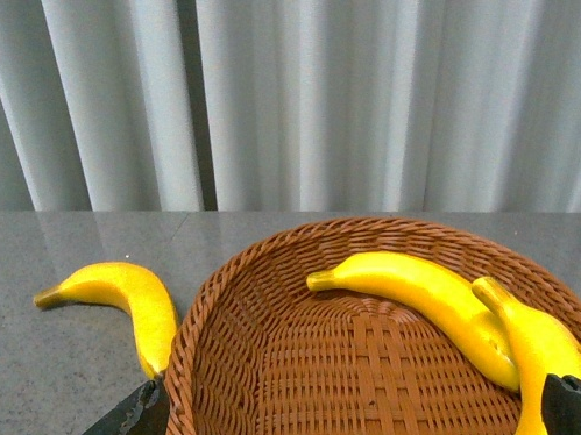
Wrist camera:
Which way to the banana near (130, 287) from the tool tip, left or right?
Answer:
left
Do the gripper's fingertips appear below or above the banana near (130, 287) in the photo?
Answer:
below
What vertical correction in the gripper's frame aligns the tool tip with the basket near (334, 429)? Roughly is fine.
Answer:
down 6 inches
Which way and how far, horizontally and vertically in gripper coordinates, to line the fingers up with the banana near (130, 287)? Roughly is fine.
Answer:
left 6 inches / down 5 inches
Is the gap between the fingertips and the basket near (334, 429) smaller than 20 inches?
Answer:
yes
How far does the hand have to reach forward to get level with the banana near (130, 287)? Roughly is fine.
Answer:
approx. 10 inches
